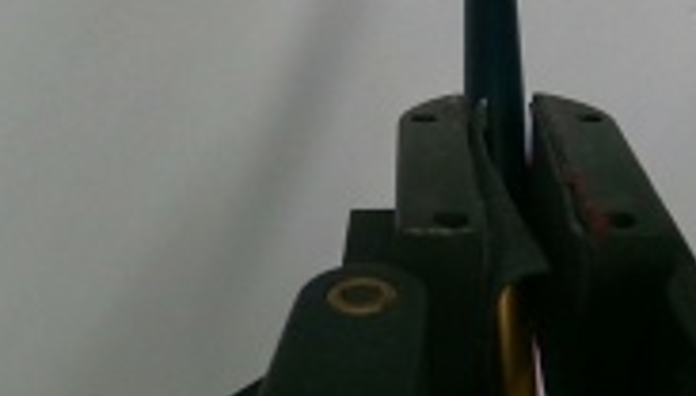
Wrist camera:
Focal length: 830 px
The estimated depth of the spot at (188,363) from the camera is 18 cm.
The camera is separated from the spot at (446,325) by 8 cm.
The distance from the spot at (85,192) to the spot at (302,173) is 5 cm.
Judging by eye, the spot at (85,192) is 18 cm from the camera.
The distance from the camera to the spot at (218,55) is 18 cm.
